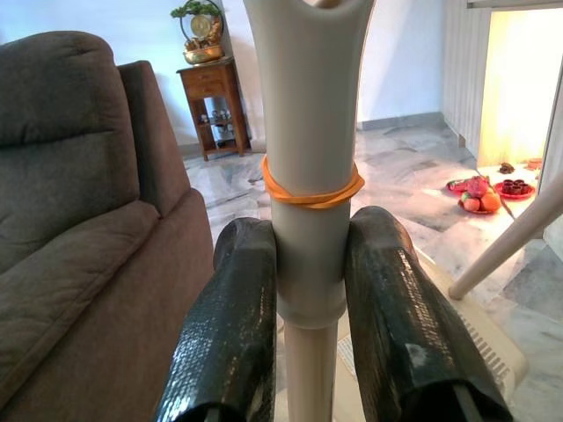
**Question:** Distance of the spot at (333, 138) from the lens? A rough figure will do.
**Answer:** 74 millimetres

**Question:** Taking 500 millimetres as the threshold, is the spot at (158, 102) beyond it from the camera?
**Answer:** yep

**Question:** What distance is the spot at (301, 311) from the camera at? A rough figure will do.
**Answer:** 100 millimetres

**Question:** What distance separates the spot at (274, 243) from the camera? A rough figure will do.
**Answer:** 89 millimetres

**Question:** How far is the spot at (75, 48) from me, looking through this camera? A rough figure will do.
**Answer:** 797 millimetres

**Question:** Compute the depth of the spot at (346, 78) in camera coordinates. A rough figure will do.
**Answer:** 69 millimetres

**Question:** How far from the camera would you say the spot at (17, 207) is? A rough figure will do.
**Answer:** 832 millimetres

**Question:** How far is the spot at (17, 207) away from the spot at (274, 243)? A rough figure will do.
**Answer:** 968 millimetres

